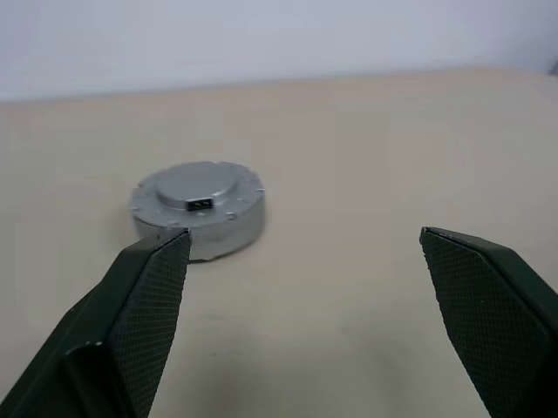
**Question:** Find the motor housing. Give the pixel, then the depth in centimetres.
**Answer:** column 201, row 238, 20.1 centimetres

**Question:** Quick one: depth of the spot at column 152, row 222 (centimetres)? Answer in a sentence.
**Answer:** From the viewpoint of this photo, the spot at column 152, row 222 is 19.7 centimetres away.

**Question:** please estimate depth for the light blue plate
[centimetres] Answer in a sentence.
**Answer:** I can't answer that: there isn't a light blue plate in the photo.

